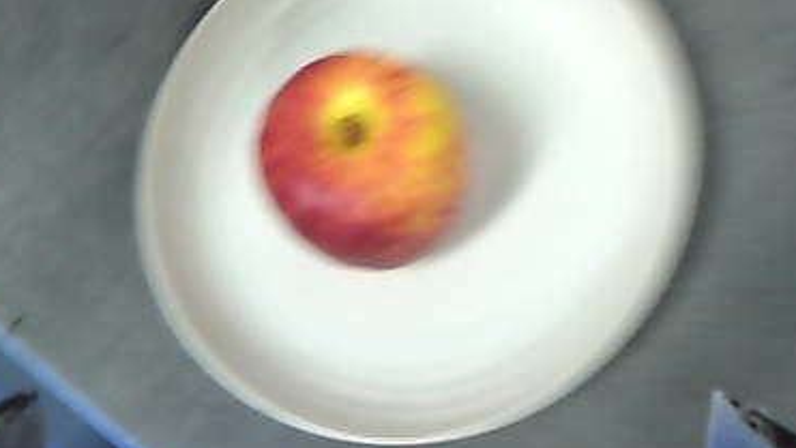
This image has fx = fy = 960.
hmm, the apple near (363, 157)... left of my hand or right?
left
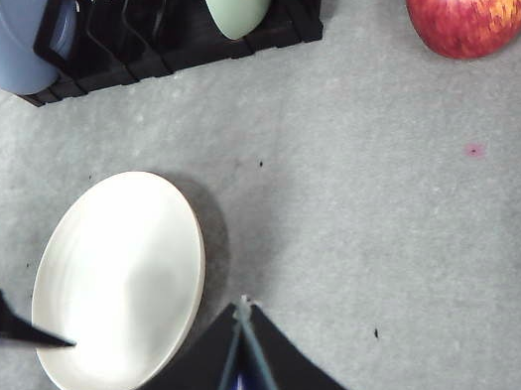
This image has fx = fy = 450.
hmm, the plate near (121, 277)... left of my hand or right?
left
